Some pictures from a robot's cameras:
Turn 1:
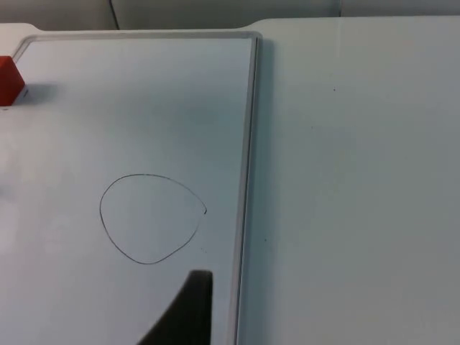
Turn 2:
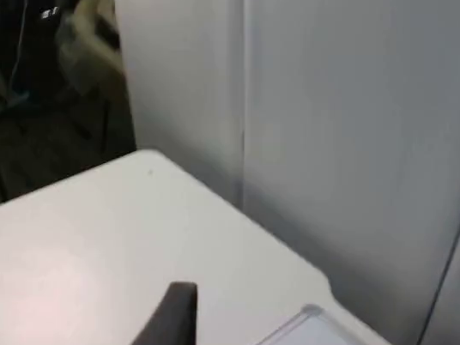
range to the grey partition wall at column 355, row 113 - 693 mm.
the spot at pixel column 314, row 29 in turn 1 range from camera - 689 mm.
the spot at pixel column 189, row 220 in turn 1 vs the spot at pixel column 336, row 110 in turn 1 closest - The spot at pixel column 189, row 220 in turn 1.
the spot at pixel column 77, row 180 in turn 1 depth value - 510 mm.
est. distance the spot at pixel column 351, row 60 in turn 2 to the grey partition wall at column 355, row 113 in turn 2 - 71 mm.
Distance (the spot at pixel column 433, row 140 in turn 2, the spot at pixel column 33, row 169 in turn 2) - 2168 mm.
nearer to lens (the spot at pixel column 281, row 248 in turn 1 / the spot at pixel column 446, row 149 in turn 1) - The spot at pixel column 281, row 248 in turn 1.
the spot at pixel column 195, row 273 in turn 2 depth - 796 mm.
